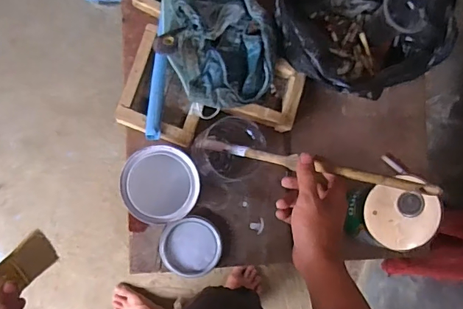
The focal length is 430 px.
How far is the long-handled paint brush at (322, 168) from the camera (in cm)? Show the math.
Edge pixels: (202, 145), (441, 191)
Actual size parallel to the image plane ≈ 30.6 cm
Size in the image = √((441 - 202)² + (191 - 145)²) = 243 px
Distance = focal length × actual size / size in the image = 430 × 30.6 / 243 = 54.1 cm
